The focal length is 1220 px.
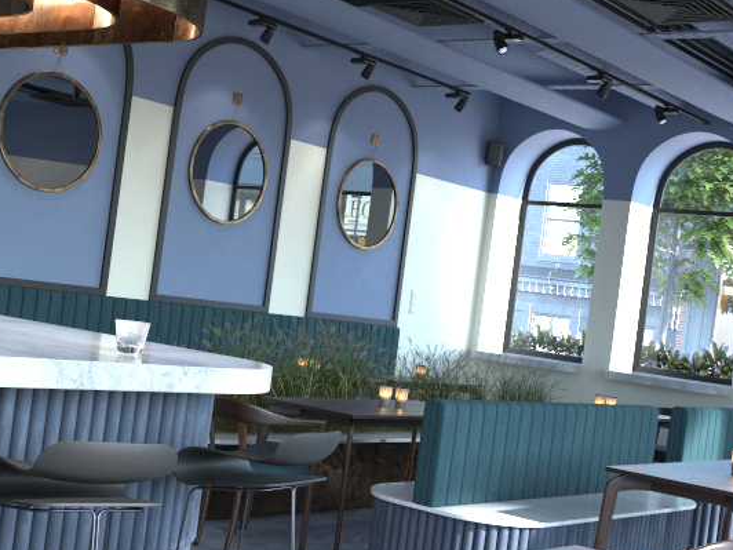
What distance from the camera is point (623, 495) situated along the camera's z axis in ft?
22.5

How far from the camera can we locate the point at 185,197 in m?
9.94

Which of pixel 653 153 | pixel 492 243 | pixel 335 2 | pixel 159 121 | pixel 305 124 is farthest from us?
pixel 492 243

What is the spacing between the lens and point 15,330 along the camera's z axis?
4.48m

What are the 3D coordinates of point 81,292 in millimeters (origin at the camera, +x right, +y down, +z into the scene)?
(-2097, 135, 9241)

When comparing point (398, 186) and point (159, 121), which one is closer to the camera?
point (159, 121)

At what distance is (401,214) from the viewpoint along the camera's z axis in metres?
12.0

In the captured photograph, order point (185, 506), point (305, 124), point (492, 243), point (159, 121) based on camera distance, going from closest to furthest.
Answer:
1. point (185, 506)
2. point (159, 121)
3. point (305, 124)
4. point (492, 243)

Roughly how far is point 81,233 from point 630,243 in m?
5.49

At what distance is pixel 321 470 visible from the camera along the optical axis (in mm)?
7717

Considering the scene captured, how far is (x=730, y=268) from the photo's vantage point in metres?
11.7

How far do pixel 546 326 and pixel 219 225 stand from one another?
4.31 metres

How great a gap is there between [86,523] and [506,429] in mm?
2757

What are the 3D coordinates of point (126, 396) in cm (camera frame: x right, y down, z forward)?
(-74, 38, 386)

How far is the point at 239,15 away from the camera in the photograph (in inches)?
402

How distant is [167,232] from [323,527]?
3.42 metres

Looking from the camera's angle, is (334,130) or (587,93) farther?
(587,93)

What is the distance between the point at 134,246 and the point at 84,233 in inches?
18.3

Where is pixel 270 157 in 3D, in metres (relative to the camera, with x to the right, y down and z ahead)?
(-0.81, -1.00, 10.61)

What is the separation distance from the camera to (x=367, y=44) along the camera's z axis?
33.7 ft

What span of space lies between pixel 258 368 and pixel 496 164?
9171mm

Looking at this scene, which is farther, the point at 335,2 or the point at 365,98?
the point at 365,98

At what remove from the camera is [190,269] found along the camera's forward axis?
32.9 ft
